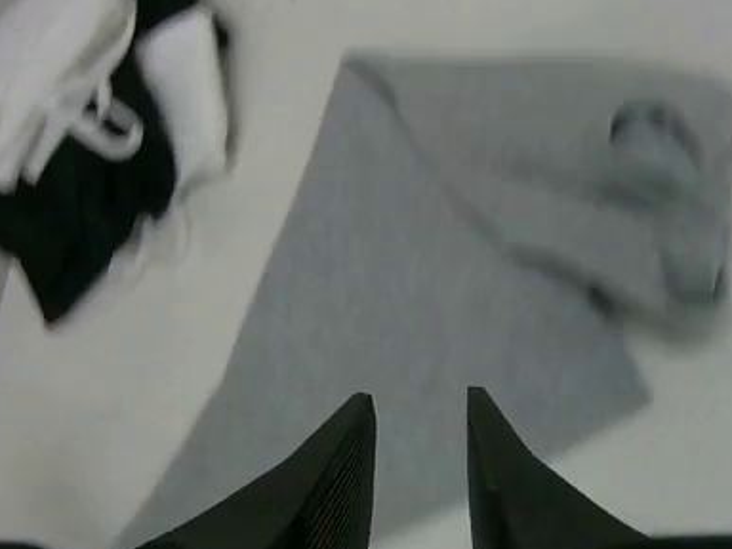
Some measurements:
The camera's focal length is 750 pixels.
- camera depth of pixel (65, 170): 53.8 cm
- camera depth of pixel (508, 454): 10.5 cm
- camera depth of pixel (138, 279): 56.8 cm
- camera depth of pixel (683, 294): 31.1 cm
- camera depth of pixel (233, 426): 46.5 cm
